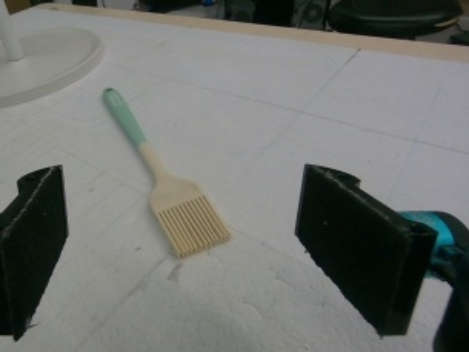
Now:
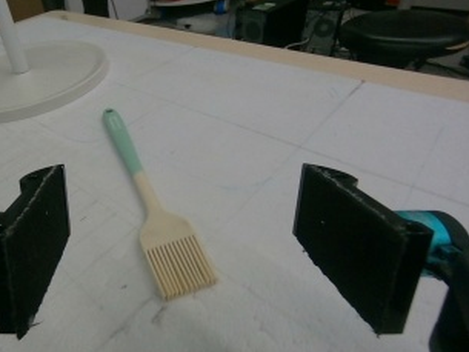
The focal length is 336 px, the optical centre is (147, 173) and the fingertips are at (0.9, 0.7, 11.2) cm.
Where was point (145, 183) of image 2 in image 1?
[151, 153]
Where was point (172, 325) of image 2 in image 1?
[189, 280]
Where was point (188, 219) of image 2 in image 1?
[197, 182]
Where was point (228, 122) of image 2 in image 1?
[228, 93]
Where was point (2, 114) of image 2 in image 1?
[0, 99]
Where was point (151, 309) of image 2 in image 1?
[167, 267]
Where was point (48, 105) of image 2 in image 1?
[47, 88]
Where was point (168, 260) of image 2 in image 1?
[180, 220]
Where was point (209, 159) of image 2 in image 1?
[213, 127]
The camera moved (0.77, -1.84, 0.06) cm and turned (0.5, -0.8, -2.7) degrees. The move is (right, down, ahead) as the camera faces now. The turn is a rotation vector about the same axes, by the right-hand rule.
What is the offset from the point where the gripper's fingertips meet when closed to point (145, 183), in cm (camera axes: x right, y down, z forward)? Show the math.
Same point in image 1: (151, 153)
Lens distortion: small
Corrected for the turn = (151, 153) rotated by (-0.5, 0.8, 2.7) degrees = (157, 156)
Shift in y = 156 - 183 = -27 px
Pixels from centre = 156 - 173 = -17 px
Depth = (focal length * move down - pixels from centre * move ahead) / shift = (336 * (-1.84) - (-17) * 0.06) / (-27) = (-618.24 - (-1.02)) / (-27) = -617.22 / (-27) = 22.9 cm
Right of the camera = (x - centre x) * depth / focal length = (145 - 147) * 22.9 / 336 = -0.1 cm
Down from the camera = (y - centre y) * depth / focal length = (183 - 173) * 22.9 / 336 = 0.7 cm
From the fingertips = (right, down, depth) - fingertips = (-0.1, 0.7, 22.9) - (0.9, 0.7, 11.2) = (-1.0, 0.0, 11.7) cm
Between the fingers? no
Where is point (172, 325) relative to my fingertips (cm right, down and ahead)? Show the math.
Same point in image 1: (189, 280)
Lens distortion: small
Corrected for the turn = (189, 280) rotated by (-0.5, 0.8, 2.7) degrees = (189, 285)
Shift in y = 285 - 325 = -40 px
Pixels from centre = 285 - 173 = 112 px
Depth = (focal length * move down - pixels from centre * move ahead) / shift = (336 * (-1.84) - 112 * 0.06) / (-40) = (-618.24 - 6.72) / (-40) = -624.96 / (-40) = 15.6 cm
Right of the camera = (x - centre x) * depth / focal length = (172 - 147) * 15.6 / 336 = 1.2 cm
Down from the camera = (y - centre y) * depth / focal length = (325 - 173) * 15.6 / 336 = 7.1 cm
From the fingertips = (right, down, depth) - fingertips = (1.2, 7.1, 15.6) - (0.9, 0.7, 11.2) = (0.3, 6.4, 4.4) cm
Between the fingers? no
